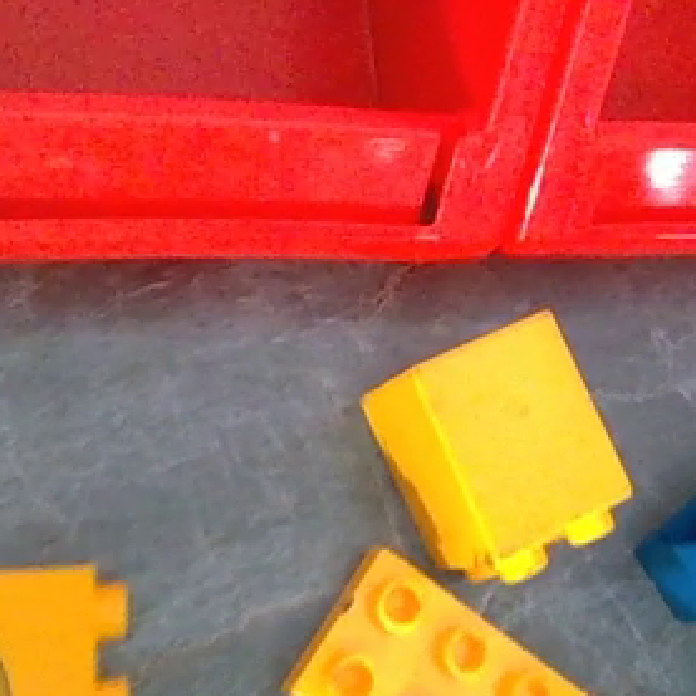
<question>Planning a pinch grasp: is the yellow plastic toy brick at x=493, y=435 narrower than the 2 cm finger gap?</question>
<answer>nope</answer>
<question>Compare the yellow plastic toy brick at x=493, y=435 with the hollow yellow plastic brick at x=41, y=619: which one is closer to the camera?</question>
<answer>the hollow yellow plastic brick</answer>
